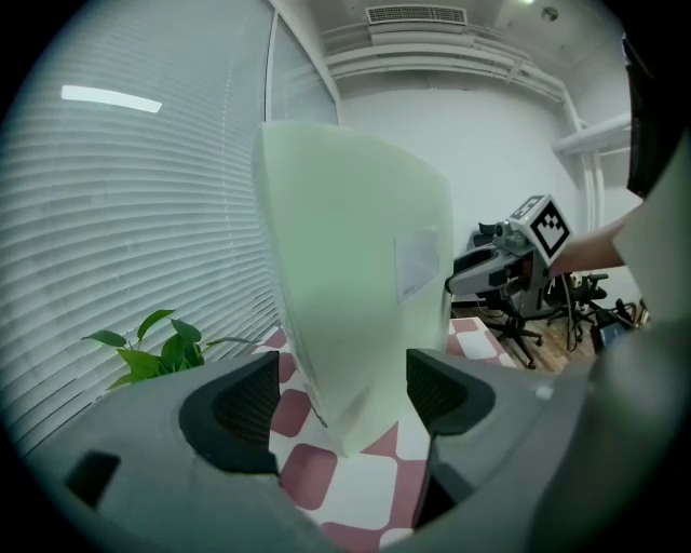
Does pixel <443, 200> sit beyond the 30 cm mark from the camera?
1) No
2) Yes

1)

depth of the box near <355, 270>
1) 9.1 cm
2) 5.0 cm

1)

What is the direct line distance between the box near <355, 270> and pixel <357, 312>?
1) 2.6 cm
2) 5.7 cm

1)

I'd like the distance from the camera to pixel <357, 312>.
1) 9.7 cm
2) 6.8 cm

1)

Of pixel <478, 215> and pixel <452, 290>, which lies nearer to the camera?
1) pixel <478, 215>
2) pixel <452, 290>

2)

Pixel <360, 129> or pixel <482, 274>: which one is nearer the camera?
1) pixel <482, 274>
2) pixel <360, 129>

1)

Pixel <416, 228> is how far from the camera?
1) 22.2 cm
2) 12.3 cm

2)

